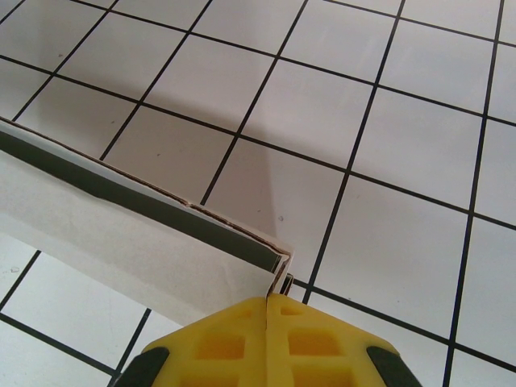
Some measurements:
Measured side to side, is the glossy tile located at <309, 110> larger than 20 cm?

Nope.

